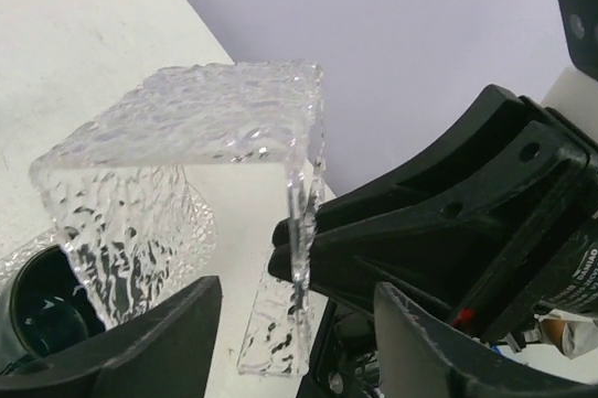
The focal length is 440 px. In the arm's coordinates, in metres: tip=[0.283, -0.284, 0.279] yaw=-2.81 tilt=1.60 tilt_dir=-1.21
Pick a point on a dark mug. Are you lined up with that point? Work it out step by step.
Dark mug: at (41, 314)
Where the gripper would land if it went straight down: (295, 289)
Gap right in the image ≈ -0.013 m
Gap up in the image ≈ 0.079 m, ignoring height (the point only appears below the landing spot because of the viewpoint)
Image right, in the arm's axes = (cos(yaw), sin(yaw)) = (cos(-2.81), sin(-2.81)) = (-0.946, -0.326)
Image up, in the arm's axes = (-sin(yaw), cos(yaw)) = (0.326, -0.946)
Move = gap right × image right + gap up × image up = -0.013 × (-0.946, -0.326) + 0.079 × (0.326, -0.946) = (0.038, -0.070) m
New position = tip + move = (0.283, -0.284) + (0.038, -0.070) = (0.321, -0.354) m
Distance to move = √(0.038² + (-0.070)²) = 0.080 m
Lined up (within 0.02 m)? 0.080 ≥ 0.02, so no
